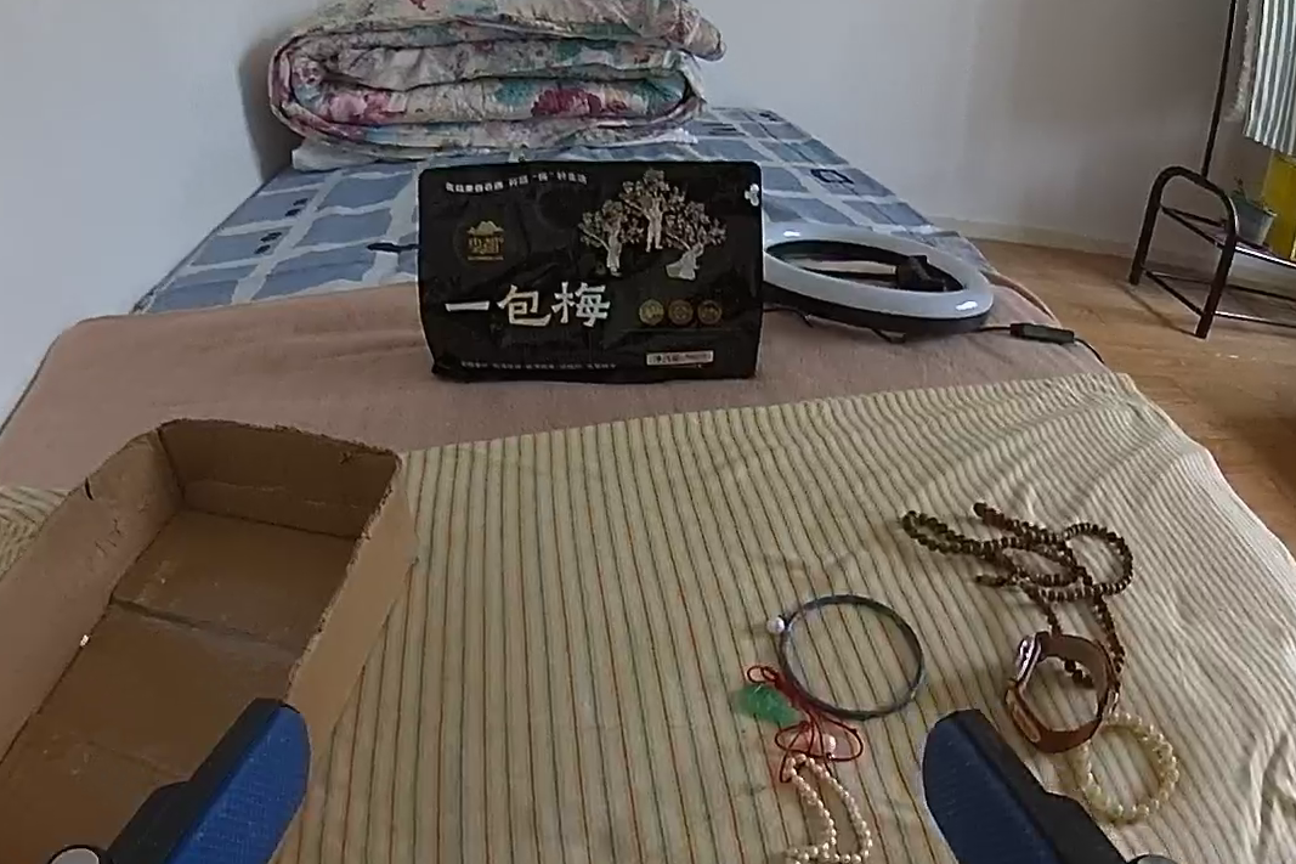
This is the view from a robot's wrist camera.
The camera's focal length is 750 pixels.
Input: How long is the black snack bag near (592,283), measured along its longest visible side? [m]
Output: Roughly 0.233m
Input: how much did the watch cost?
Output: i can't tell what the watch cost from a photo.
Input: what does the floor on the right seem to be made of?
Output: wood or something wood-like
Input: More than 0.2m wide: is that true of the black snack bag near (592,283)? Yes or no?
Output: No
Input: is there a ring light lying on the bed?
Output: yes, there's a white ring light lying behind the black bag.
